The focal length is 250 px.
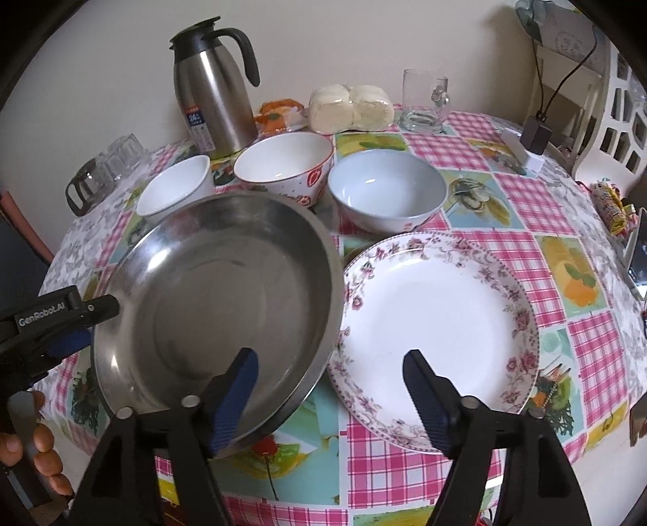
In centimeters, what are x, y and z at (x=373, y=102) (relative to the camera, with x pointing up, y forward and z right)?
(29.7, 31.8, 7.3)

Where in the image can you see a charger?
(534, 140)

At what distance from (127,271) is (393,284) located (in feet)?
0.852

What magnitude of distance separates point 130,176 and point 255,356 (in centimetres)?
63.5

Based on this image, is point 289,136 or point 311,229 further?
point 289,136

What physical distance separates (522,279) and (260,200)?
0.277 meters

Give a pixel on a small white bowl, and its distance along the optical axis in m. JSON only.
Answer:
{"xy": [176, 188], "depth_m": 0.295}

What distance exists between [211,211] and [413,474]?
11.39 inches

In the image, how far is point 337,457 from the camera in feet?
0.485

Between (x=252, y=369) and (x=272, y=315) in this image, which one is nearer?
(x=252, y=369)

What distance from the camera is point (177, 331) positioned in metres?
0.184

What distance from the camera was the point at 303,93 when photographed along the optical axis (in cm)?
44.8

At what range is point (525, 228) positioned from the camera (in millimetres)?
238

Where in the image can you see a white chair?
[615,117]

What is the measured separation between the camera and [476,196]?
10.63 inches

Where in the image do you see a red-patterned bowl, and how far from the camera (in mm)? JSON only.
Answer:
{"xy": [285, 168], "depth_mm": 292}

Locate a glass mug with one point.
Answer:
(425, 103)

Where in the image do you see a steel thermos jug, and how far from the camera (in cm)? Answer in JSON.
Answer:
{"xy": [212, 89], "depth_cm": 27.8}

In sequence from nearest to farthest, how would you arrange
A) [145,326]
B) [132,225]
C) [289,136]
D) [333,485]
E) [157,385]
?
[333,485]
[157,385]
[145,326]
[289,136]
[132,225]

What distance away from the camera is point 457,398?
71mm

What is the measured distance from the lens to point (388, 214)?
0.812 feet

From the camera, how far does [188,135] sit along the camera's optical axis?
49.7cm

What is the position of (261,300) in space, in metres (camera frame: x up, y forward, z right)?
(-0.012, 0.192, -0.053)
